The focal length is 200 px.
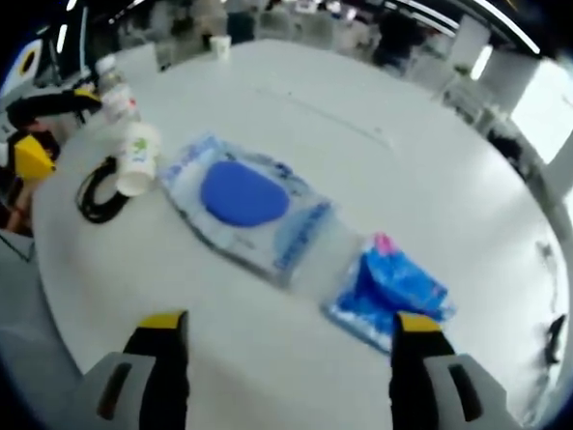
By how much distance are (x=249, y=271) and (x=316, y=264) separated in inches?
2.65

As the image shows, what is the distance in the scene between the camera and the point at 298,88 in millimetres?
410

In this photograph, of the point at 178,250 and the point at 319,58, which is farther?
the point at 319,58

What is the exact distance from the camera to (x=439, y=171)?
31.6 cm

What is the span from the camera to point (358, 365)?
150mm

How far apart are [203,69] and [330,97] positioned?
406 mm

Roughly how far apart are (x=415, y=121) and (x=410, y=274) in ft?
1.396

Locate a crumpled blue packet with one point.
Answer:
(391,291)

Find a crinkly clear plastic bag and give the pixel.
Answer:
[248,215]

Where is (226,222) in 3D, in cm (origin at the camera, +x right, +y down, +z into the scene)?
(-6.1, 0.8, 20.5)

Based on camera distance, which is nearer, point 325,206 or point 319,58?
point 325,206

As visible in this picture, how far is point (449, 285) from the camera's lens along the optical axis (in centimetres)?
19.9

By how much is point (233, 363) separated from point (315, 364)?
0.075 m

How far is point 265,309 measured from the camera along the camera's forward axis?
6.91 inches

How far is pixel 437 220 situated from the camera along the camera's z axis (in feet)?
0.823

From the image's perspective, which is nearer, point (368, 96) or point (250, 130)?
point (250, 130)

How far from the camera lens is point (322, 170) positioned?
272 mm

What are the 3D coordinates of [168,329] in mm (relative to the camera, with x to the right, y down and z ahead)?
(-54, 52, 71)

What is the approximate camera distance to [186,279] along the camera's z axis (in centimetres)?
18.1
